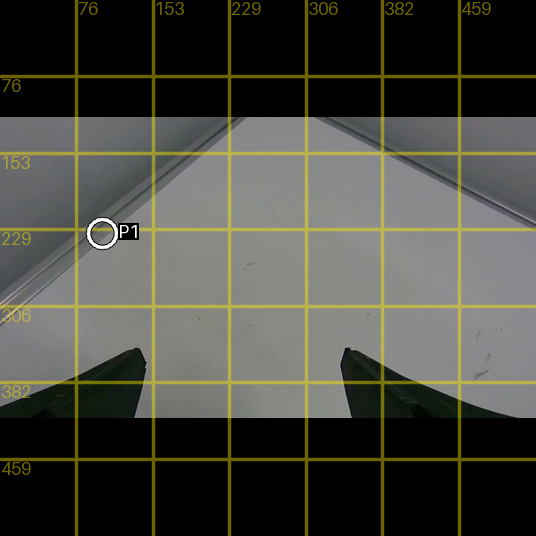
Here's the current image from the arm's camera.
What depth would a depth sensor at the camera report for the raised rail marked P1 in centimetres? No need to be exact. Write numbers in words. thirty-four centimetres
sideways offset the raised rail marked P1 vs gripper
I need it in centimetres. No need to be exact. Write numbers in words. left by fourteen centimetres
